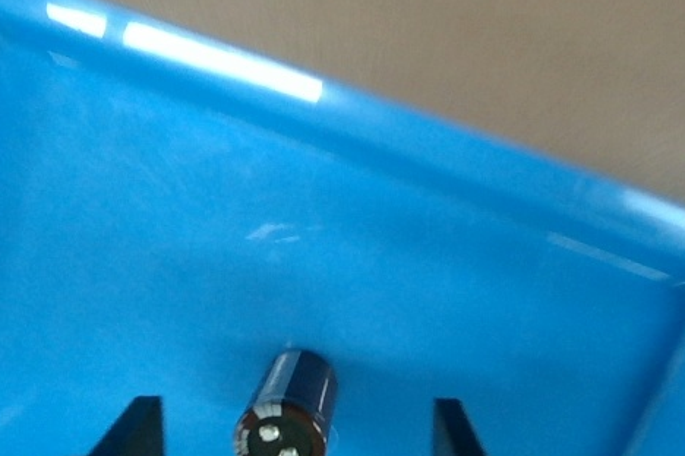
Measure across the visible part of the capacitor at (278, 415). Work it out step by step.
Physical span ≈ 2.7 cm
Endpoints: (246, 409), (330, 426)
Span in the image = sqrt((330 - 246)^2 + (426 - 409)^2) = 86 px
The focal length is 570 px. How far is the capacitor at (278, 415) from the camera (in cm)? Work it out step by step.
Depth = focal length * physical span / span in the image = 570 * 2.7 / 86 = 17.9 cm
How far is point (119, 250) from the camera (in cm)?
22.5
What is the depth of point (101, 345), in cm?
23.2
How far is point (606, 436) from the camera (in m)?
0.221
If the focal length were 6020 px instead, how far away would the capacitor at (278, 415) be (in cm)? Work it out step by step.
Depth = focal length * physical span / span in the image = 6020 * 2.7 / 86 = 189.0 cm
